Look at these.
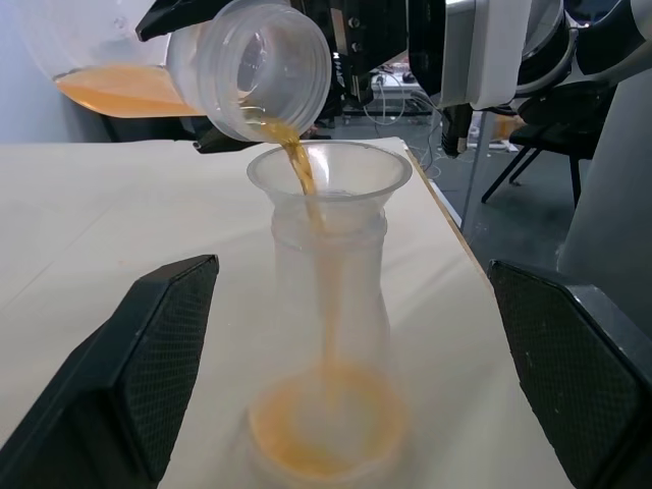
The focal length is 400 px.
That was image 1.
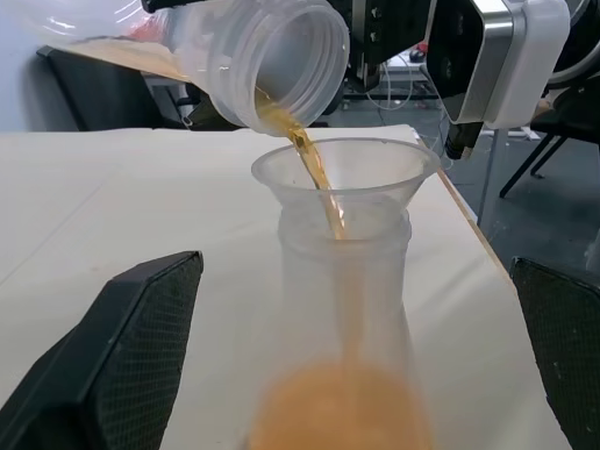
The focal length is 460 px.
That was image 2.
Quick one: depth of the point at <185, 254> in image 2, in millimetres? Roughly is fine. roughly 98 millimetres
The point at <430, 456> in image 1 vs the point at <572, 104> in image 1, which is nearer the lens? the point at <430, 456> in image 1
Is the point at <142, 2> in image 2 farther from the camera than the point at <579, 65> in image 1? no
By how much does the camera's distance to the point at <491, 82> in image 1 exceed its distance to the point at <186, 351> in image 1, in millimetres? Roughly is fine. roughly 52 millimetres
